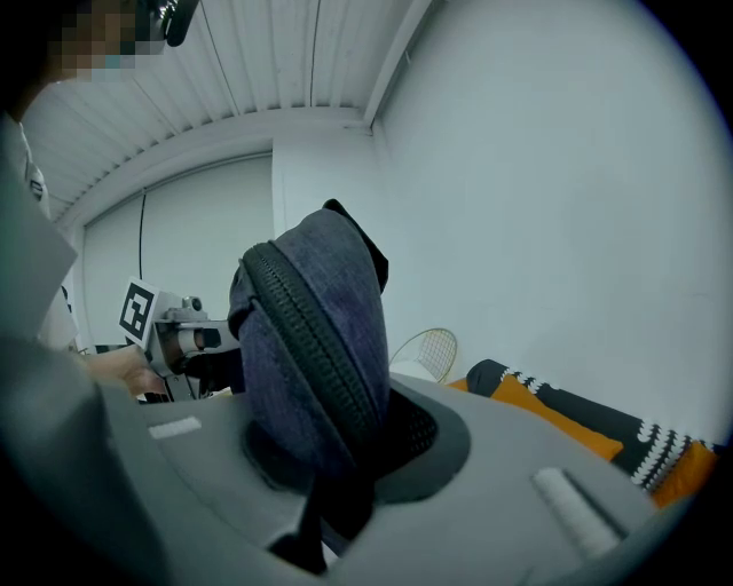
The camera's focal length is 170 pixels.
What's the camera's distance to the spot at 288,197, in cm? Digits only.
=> 149.3
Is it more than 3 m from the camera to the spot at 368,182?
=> No
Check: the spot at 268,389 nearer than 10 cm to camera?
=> Yes
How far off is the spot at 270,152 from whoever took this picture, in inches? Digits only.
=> 62.5
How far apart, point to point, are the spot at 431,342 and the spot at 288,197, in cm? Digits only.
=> 184.8
